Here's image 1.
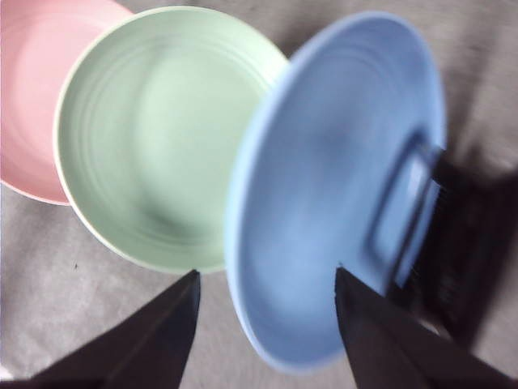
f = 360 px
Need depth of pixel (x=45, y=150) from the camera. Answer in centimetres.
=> It's roughly 36.1 cm from the lens.
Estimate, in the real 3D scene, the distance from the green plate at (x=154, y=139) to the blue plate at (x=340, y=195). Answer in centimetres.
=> roughly 15.7 cm
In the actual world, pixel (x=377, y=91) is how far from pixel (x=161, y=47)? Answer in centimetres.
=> It comes to 16.4 cm.
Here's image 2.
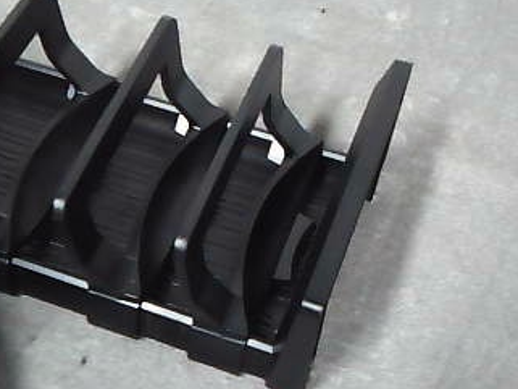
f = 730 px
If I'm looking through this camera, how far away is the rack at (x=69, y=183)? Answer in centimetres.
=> Around 25.4 cm.
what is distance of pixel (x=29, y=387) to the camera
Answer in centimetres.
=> Roughly 28.9 cm.
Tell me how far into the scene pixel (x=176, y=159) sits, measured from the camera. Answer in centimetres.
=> Roughly 31.1 cm.
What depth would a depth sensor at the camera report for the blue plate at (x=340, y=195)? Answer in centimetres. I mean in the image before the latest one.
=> The blue plate at (x=340, y=195) sits about 23.9 cm away.
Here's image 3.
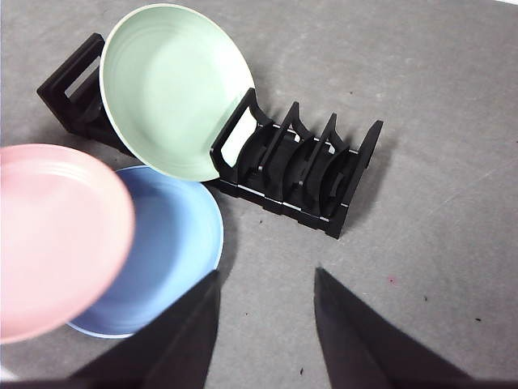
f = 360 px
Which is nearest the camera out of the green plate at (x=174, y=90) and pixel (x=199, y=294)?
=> The closer one is pixel (x=199, y=294).
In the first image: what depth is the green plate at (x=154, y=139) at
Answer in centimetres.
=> The depth is 29.6 cm.
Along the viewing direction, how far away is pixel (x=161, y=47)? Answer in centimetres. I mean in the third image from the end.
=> Maybe 27.8 cm.
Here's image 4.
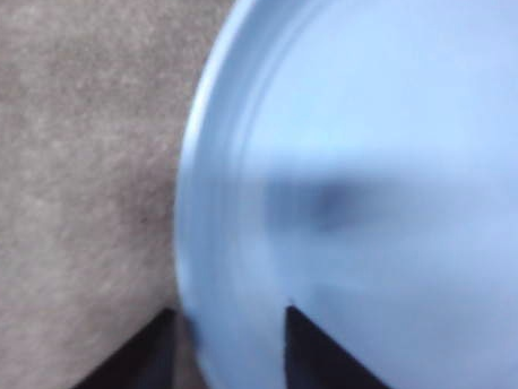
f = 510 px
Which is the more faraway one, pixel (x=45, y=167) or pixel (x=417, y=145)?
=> Pixel (x=417, y=145), by depth.
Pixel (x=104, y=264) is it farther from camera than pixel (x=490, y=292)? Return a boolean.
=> False
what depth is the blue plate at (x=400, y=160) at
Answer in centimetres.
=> Somewhere near 15.3 cm.
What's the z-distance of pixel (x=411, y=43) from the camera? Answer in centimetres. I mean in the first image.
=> Estimated at 20.7 cm.
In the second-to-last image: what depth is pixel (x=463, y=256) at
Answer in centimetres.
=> About 40.4 cm.
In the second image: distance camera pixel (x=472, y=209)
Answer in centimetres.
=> It's about 34.8 cm away.
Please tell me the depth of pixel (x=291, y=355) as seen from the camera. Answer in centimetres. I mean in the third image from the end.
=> It's 26.3 cm away.
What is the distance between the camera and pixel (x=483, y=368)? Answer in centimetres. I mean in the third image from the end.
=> Maybe 30.1 cm.
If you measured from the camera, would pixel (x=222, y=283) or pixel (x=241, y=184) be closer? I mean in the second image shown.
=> Closer: pixel (x=222, y=283)
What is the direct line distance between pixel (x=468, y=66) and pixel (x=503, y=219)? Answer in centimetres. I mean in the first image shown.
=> Around 14.8 cm, point to point.
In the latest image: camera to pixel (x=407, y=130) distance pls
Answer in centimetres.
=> Close to 15.2 cm.
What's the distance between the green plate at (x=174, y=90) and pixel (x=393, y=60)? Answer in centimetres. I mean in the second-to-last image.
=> About 33.4 cm, straight-line.
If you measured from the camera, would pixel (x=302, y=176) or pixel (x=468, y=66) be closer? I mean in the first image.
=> It looks like pixel (x=302, y=176) is nearer.
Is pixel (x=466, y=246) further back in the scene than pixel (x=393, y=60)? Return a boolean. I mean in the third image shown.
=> False
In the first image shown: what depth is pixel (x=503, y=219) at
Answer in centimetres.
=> It's about 22.0 cm away.
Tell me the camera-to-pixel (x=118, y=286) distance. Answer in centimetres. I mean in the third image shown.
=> Looks like 39.7 cm.
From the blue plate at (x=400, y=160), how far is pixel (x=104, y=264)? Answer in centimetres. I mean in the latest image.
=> My estimate is 9.0 cm.
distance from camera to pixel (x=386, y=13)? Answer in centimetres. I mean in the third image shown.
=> Roughly 61.1 cm from the viewpoint.
